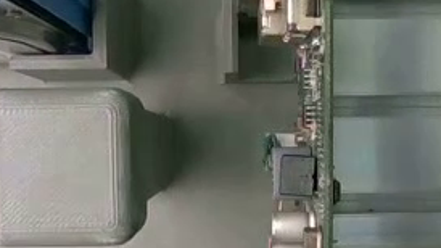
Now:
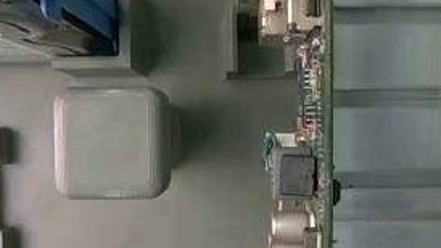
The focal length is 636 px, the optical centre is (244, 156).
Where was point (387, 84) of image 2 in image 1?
[415, 90]
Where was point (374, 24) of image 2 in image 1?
[399, 19]
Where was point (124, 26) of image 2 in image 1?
[99, 17]
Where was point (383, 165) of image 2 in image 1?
[411, 185]
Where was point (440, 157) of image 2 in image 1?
out of view
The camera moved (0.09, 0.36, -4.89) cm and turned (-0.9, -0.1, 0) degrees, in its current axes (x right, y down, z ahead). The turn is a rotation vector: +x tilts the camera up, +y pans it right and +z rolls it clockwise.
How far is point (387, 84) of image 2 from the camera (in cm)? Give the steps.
Same point in image 1: (415, 90)
Lens distortion: small
Without the rotation = (415, 90) rotated by (0.9, 0.1, 0) degrees = (416, 80)
Shift in x = 416 - 387 = 29 px
Pixels from centre = 416 - 244 = 172 px
Depth = (focal length * move right - pixels from centre * move ahead) / shift = (636 * 0.09 - 172 * (-4.89)) / 29 = (57.24 - (-841.08)) / 29 = 898.32 / 29 = 31.0 cm
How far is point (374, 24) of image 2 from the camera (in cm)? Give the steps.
Same point in image 1: (399, 19)
Lens distortion: small
Without the rotation = (399, 19) rotated by (0.9, 0.1, 0) degrees = (401, 8)
Shift in x = 401 - 374 = 27 px
Pixels from centre = 401 - 244 = 157 px
Depth = (focal length * move right - pixels from centre * move ahead) / shift = (636 * 0.09 - 157 * (-4.89)) / 27 = (57.24 - (-767.73)) / 27 = 824.97 / 27 = 30.6 cm
